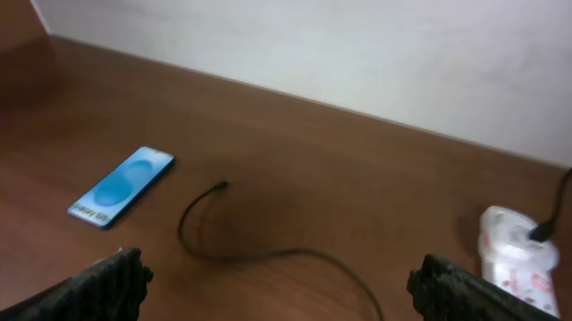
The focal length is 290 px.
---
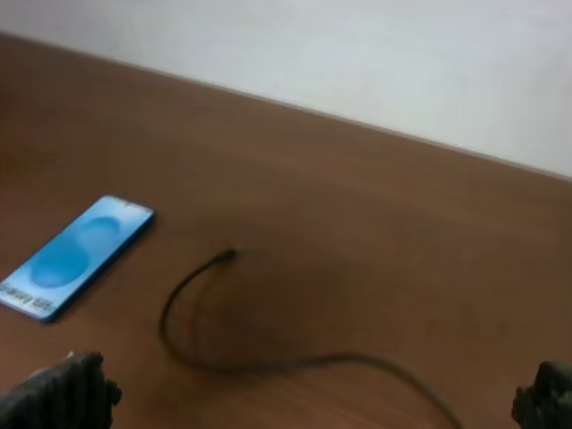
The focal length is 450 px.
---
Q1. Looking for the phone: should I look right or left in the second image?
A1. left

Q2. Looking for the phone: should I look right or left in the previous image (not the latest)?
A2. left

